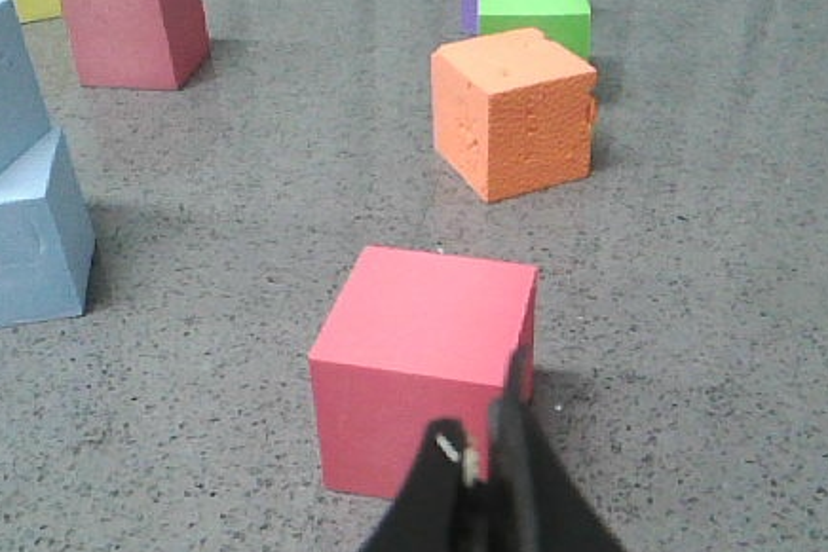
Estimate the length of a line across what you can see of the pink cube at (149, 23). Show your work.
Physical size ~ 8.2 cm
Edges: (67, 23), (206, 23)
Size in the image = 206 - 67 = 139 px
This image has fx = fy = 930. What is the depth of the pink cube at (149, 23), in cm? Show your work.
Depth = focal length * physical size / size in the image = 930 * 8.2 / 139 = 54.9 cm
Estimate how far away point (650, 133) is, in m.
0.523
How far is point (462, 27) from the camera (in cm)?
64.1
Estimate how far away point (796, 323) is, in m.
0.387
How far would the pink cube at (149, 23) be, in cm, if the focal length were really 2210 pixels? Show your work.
Depth = focal length * physical size / size in the image = 2210 * 8.2 / 139 = 130.4 cm
